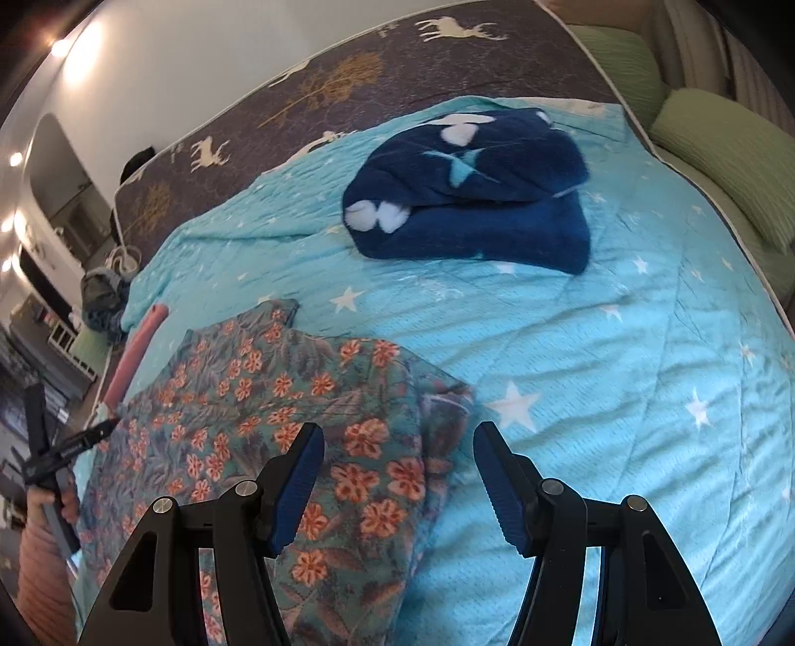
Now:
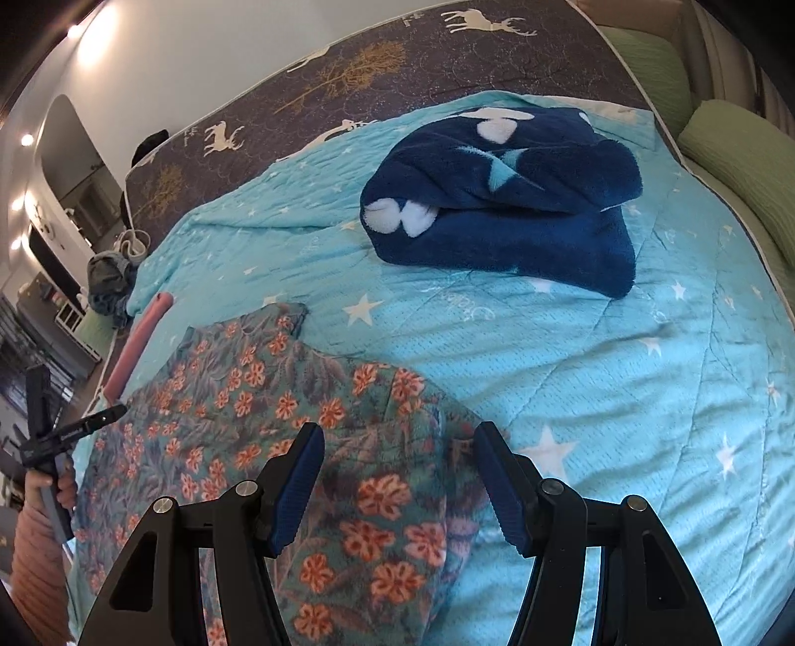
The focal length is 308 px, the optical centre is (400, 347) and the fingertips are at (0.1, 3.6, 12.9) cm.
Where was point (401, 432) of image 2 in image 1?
[379, 385]
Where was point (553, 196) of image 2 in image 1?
[509, 187]
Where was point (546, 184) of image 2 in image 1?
[501, 177]
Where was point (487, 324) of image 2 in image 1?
[456, 302]
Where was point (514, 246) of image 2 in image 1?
[478, 234]
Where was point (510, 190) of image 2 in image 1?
[471, 185]
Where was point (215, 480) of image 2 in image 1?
[220, 453]
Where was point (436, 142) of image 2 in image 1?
[404, 149]
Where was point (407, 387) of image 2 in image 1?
[386, 354]
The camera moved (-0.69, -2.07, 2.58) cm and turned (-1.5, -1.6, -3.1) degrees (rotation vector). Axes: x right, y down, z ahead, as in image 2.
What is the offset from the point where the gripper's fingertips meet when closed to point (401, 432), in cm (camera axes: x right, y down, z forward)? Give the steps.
In image 1: (379, 385)
Lens distortion: small
With the camera's turn undone = (379, 385) rotated by (1.5, 1.6, 3.1) degrees = (386, 376)
Shift in y = 376 - 432 = -56 px
Pixels from centre = 376 - 347 = 29 px
Depth = (focal length · move down - pixels from centre · move ahead) / shift = (308 · (-2.07) - 29 · 2.58) / (-56) = (-637.56 - 74.82) / (-56) = -712.38 / (-56) = 12.7 cm
Right of the camera = (x - centre x) · depth / focal length = (401 - 400) · 12.7 / 308 = 0.0 cm
Down from the camera = (y - centre y) · depth / focal length = (432 - 347) · 12.7 / 308 = 3.5 cm
From the fingertips = (right, down, depth) - fingertips = (0.0, 3.5, 12.7) - (0.1, 3.6, 12.9) = (-0.1, -0.1, -0.2) cm
If I closed now, would that point be between the fingertips? yes
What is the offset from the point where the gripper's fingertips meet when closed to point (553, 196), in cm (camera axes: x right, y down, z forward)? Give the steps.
In image 1: (509, 187)
Lens distortion: too large to triangulate
Estimated depth ≈ 16.1 cm
Right of the camera ≈ 9.8 cm
Down from the camera ≈ -9.7 cm
From the fingertips = (right, down, depth) - fingertips = (9.8, -9.7, 16.1) - (0.1, 3.6, 12.9) = (9.7, -13.3, 3.2) cm
If I closed now, would that point be between the fingertips? no
